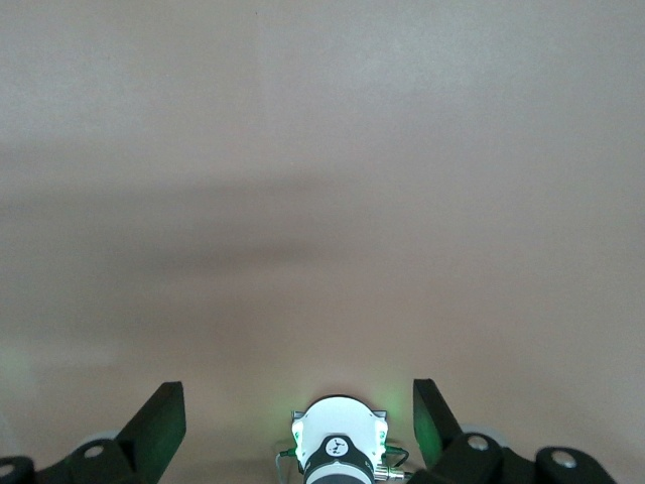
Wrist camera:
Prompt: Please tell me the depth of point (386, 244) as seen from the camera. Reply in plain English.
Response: It's 66 centimeters away.

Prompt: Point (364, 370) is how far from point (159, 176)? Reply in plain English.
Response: I get 51 centimeters.

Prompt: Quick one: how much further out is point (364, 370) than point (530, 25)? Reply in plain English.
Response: It's 20 centimeters deeper.

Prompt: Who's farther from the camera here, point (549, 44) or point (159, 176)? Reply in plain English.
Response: Point (159, 176) is further away.

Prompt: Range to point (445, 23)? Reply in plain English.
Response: Close to 55 centimeters.

